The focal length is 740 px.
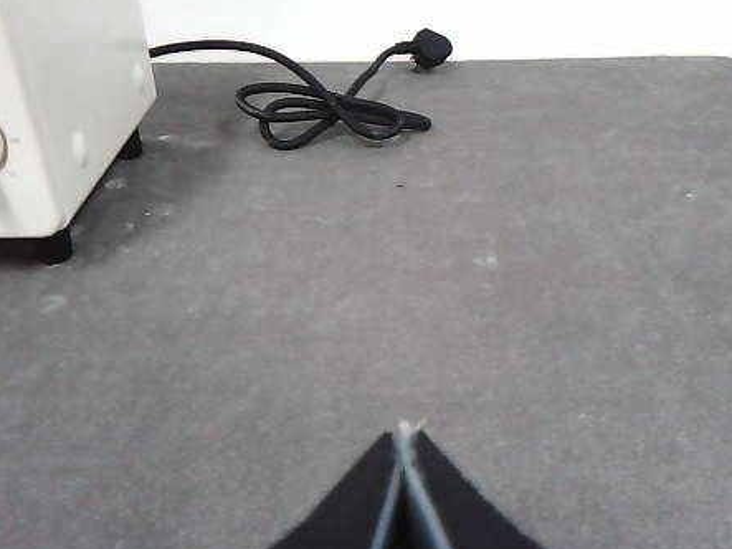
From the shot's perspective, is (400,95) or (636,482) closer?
(636,482)

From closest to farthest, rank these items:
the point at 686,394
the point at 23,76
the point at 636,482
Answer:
the point at 636,482, the point at 686,394, the point at 23,76

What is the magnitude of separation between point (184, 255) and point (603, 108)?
15.15 inches

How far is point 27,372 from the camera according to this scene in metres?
0.336

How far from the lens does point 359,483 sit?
104 mm

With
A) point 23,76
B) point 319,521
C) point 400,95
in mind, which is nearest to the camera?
point 319,521

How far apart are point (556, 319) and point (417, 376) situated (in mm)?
83

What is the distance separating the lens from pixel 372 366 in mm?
337

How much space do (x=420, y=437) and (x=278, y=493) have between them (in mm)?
158

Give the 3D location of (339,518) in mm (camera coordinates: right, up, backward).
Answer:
(-3, -31, -94)

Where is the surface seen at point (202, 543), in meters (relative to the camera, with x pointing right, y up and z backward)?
(-0.056, -0.092, -0.255)

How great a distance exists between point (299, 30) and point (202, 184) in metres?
0.296

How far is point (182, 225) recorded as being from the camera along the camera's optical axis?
0.455 metres

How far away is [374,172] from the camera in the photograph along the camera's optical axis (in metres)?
0.521

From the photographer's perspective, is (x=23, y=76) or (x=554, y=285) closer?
(x=23, y=76)

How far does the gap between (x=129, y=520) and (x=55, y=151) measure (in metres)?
0.199

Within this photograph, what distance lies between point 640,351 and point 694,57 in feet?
1.714

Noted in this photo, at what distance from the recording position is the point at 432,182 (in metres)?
0.506

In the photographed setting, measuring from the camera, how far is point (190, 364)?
34.0 cm

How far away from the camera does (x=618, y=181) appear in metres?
0.505

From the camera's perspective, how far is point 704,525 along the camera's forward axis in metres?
0.257

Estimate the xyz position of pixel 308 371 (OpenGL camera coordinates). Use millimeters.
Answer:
(-26, -43, -334)

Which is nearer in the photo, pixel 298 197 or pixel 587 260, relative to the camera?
pixel 587 260
